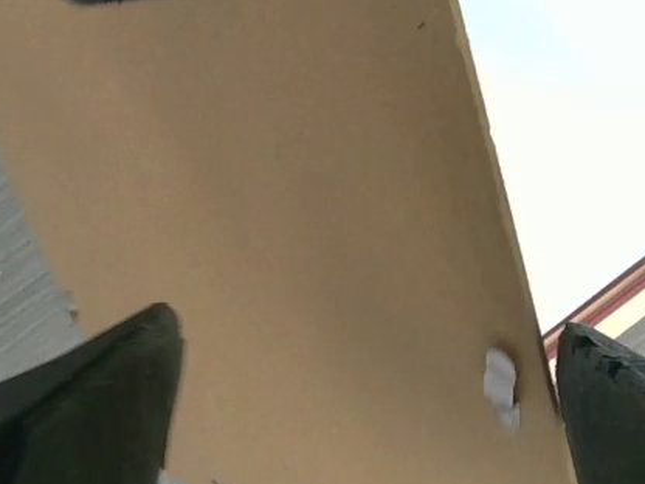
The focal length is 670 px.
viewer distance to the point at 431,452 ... 6.8 inches.
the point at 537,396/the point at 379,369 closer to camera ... The point at 537,396.
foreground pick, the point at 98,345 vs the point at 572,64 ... The point at 98,345.
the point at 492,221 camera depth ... 4.8 inches.
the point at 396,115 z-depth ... 5.0 inches.
